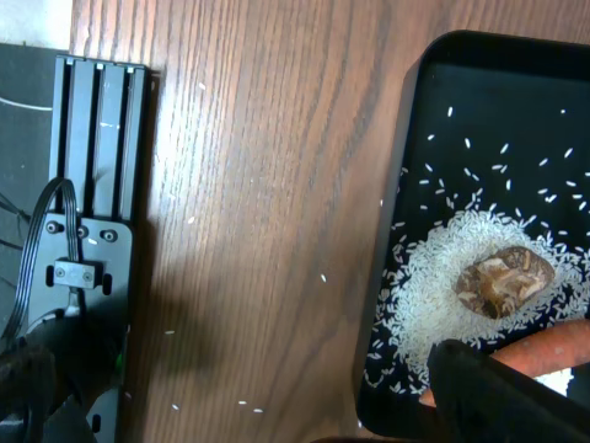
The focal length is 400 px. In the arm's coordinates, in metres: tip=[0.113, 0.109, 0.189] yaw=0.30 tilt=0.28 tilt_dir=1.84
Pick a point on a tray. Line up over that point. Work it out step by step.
Tray: pixel (532, 96)
Going straight down, the gripper lands at: (239, 220)
Gap right in the image ≈ 0.200 m
Gap up in the image ≈ 0.088 m
Image right, in the arm's axes = (cos(yaw), sin(yaw)) = (cos(0.30), sin(0.30)) = (0.955, 0.296)
Image up, in the arm's axes = (-sin(yaw), cos(yaw)) = (-0.296, 0.955)
Move = gap right · image right + gap up · image up = 0.200 · (0.955, 0.296) + 0.088 · (-0.296, 0.955) = (0.165, 0.143) m
Goal = tip + move = (0.113, 0.109) + (0.165, 0.143) = (0.278, 0.252) m
Length of the move = √(0.165² + 0.143²) = 0.218 m
Lined up already (within 0.02 m)? 0.218 ≥ 0.02, so no
